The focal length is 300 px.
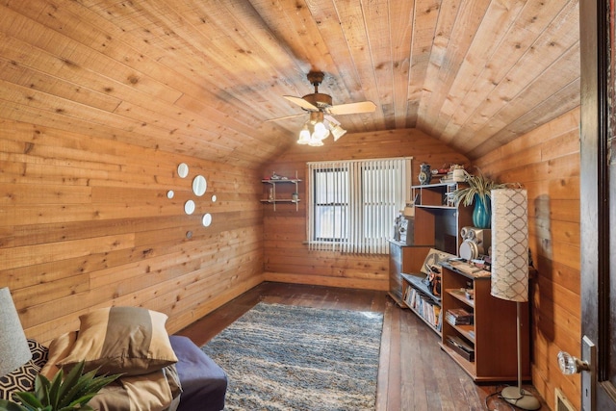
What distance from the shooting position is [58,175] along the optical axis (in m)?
2.16

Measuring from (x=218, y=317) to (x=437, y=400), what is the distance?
2580 mm

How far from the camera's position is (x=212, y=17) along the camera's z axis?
5.35 ft

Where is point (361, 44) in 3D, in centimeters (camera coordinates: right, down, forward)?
(35, -105, 194)

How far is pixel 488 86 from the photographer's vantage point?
2053 millimetres

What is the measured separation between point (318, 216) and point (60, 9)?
4044 mm

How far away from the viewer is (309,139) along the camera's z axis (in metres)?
2.43

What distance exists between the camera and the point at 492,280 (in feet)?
7.29

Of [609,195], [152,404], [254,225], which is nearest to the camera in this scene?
[609,195]

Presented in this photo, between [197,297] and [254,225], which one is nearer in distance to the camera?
[197,297]

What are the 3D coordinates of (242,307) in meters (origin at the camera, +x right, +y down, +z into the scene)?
(-0.89, 1.38, 4.02)

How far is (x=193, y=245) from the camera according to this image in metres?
3.62

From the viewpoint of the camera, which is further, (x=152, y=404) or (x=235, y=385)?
(x=235, y=385)

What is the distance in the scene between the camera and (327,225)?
500 centimetres

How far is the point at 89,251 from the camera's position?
2.37 m

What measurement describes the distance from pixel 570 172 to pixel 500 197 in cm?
41

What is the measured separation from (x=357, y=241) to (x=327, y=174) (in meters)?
1.19

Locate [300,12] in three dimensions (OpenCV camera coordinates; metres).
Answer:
(-0.04, -1.05, 1.62)

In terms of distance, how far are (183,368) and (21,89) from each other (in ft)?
6.18

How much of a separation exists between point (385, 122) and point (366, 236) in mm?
1758

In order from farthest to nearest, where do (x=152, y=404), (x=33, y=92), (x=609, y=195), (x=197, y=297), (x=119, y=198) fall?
(x=197, y=297), (x=119, y=198), (x=33, y=92), (x=152, y=404), (x=609, y=195)

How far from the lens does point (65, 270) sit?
2.21 meters

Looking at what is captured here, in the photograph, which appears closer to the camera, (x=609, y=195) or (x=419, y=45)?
(x=609, y=195)
